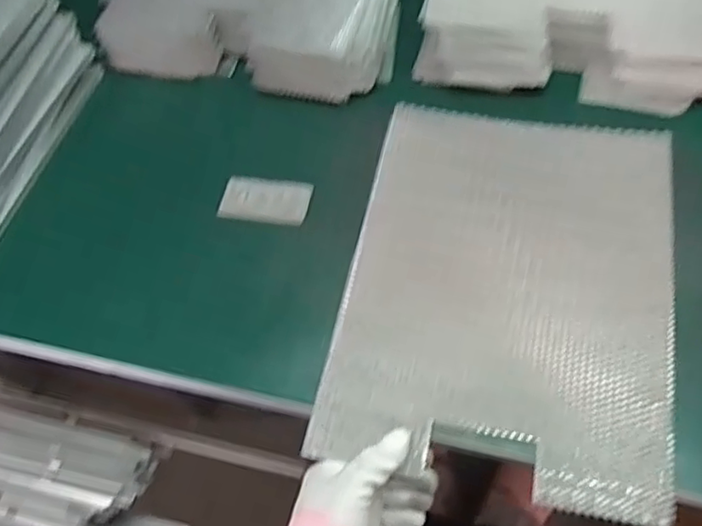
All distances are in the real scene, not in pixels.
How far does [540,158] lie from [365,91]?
18.1 centimetres

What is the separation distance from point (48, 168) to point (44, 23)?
0.13 metres

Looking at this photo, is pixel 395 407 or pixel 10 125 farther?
pixel 10 125

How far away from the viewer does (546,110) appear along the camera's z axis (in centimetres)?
59.1

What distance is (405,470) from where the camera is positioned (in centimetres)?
45.0

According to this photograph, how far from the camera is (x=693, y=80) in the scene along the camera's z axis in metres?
0.55

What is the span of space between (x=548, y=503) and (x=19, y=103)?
0.55 meters

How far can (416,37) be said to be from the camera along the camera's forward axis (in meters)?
0.66

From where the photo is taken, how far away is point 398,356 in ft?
1.60

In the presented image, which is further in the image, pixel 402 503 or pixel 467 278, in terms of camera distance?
pixel 467 278

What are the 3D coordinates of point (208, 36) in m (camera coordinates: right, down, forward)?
(-0.136, -0.221, 0.631)

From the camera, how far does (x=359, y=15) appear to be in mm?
592

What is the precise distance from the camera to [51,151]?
63.4cm

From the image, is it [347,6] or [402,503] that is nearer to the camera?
[402,503]

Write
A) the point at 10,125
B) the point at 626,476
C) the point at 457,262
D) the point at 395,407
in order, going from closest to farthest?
the point at 626,476 → the point at 395,407 → the point at 457,262 → the point at 10,125

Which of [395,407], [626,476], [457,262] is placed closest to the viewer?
[626,476]

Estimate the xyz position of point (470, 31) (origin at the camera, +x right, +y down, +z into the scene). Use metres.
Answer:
(0.109, -0.208, 0.569)

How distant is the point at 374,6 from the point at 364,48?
47 millimetres

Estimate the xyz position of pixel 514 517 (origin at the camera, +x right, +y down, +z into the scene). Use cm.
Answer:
(16.9, 26.0, 65.1)

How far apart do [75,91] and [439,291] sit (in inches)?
16.39

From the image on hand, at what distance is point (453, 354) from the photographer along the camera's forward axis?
48.9 cm

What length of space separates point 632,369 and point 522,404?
84 mm

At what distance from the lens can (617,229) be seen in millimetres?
516
